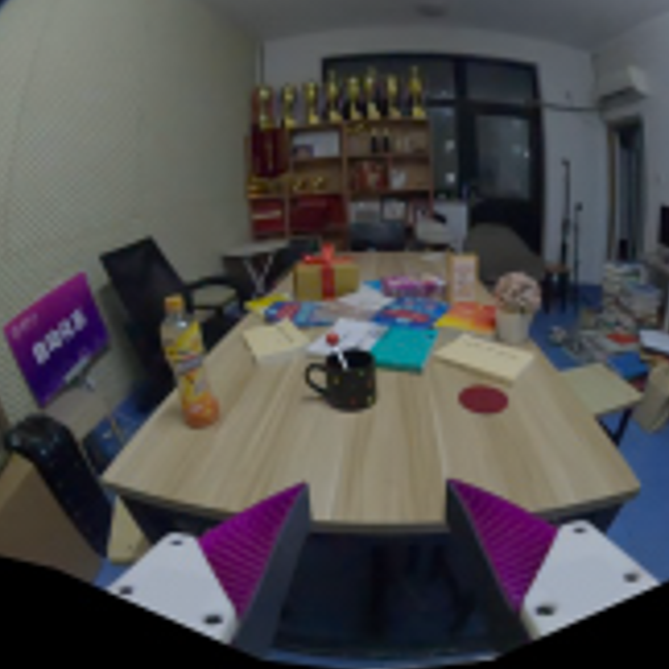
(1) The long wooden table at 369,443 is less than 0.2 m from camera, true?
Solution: no
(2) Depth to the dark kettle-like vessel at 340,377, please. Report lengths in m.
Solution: 0.61
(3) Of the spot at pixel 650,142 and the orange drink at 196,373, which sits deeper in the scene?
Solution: spot at pixel 650,142
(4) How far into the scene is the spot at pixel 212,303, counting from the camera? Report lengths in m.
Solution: 2.47
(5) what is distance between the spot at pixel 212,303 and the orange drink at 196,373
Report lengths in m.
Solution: 2.03
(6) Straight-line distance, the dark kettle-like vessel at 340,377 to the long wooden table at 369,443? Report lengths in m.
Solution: 0.13
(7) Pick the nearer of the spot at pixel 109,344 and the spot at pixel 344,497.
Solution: spot at pixel 344,497
